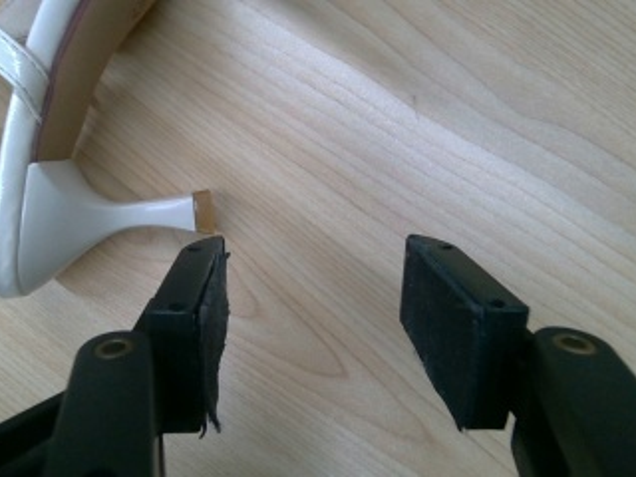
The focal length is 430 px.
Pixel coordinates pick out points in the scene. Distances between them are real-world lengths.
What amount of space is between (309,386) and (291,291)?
3.6 centimetres

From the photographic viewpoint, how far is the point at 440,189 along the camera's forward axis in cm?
17.1

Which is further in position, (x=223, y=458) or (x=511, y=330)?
(x=223, y=458)

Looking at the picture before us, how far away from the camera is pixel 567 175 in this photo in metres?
0.175

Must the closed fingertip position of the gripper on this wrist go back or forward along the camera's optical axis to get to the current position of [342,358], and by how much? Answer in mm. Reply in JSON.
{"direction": "forward", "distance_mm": 52}

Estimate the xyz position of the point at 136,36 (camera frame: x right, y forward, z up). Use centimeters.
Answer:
(-7.3, 16.7, 8.1)

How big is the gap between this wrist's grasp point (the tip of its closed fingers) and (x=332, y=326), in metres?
0.059

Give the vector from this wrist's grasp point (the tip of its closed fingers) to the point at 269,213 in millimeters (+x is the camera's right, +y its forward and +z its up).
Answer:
(-18, 53, 16)

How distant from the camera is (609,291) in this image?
17.3cm

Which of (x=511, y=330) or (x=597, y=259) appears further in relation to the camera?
(x=597, y=259)

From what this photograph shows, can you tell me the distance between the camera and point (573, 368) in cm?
6.6

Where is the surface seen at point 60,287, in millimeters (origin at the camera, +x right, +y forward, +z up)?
(-100, 159, -19)

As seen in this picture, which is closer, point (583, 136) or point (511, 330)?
point (511, 330)

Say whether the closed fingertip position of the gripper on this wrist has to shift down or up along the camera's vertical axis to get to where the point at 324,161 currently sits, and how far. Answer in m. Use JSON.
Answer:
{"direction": "up", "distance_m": 0.036}

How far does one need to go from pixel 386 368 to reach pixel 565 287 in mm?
75

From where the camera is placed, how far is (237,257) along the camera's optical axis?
6.47 inches

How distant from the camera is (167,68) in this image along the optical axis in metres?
0.167

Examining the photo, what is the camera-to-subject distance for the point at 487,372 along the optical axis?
0.075 metres

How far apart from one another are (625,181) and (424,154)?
0.255ft

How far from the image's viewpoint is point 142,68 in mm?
166

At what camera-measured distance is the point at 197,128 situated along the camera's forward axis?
6.55 inches

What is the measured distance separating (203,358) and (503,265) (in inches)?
5.27

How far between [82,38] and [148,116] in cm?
4.8

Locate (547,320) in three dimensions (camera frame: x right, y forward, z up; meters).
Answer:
(0.087, 0.172, -0.031)

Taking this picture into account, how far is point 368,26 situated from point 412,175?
0.204ft
